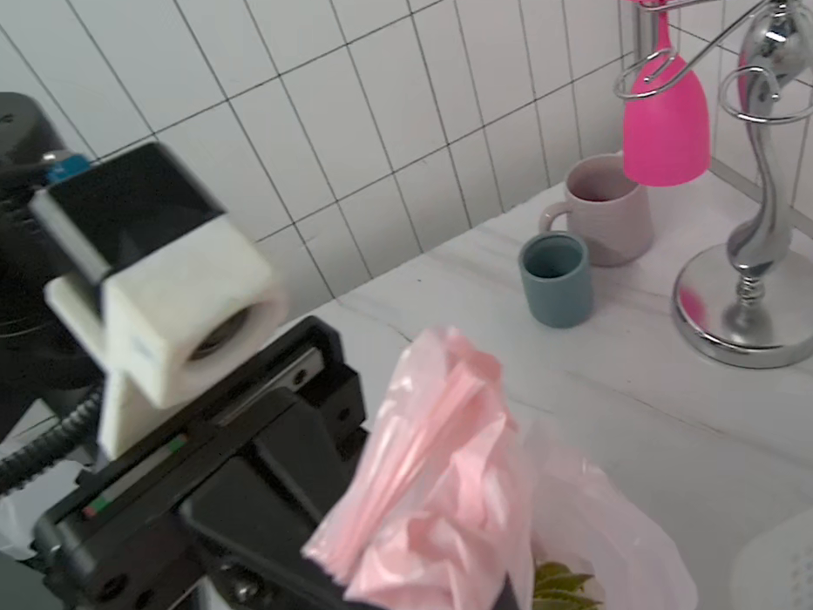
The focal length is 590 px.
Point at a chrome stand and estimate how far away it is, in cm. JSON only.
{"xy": [758, 256], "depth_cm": 53.8}
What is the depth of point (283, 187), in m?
0.701
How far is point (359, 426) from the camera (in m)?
0.213
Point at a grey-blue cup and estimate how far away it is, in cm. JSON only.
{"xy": [554, 279], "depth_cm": 59.6}
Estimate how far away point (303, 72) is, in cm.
64.1
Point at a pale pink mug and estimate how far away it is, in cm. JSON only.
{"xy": [604, 206], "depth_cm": 63.8}
